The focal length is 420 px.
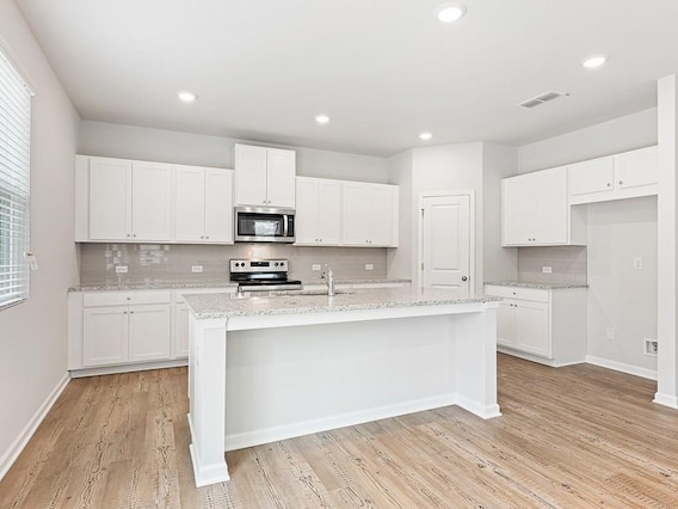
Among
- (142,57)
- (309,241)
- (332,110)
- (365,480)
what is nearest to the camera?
(365,480)

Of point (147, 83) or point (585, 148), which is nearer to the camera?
point (147, 83)

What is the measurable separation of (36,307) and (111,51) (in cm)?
190

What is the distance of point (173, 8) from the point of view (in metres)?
2.49

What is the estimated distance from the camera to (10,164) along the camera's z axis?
2514mm

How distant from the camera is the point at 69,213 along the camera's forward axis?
400 centimetres

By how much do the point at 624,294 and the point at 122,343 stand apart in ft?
17.1

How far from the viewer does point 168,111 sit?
167 inches

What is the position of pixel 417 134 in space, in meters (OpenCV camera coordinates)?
(0.93, -1.43, 5.03)

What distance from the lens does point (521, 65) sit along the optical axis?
10.5ft

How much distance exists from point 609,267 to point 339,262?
3.20 meters

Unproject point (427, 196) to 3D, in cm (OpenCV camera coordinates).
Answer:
(117, -76, 554)

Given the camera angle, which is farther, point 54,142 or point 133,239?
point 133,239

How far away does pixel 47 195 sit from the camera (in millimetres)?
3235

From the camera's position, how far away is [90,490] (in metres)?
2.13

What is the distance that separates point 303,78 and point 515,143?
3.21 metres

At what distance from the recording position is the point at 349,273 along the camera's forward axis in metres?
5.91

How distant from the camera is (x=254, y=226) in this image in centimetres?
501

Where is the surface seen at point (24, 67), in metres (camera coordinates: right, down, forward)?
(-1.98, -1.18, 2.64)

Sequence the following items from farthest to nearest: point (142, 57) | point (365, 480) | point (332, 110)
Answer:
point (332, 110) → point (142, 57) → point (365, 480)

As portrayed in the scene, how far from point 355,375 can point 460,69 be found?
97.0 inches

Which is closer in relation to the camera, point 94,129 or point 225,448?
point 225,448

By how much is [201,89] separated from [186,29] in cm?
98
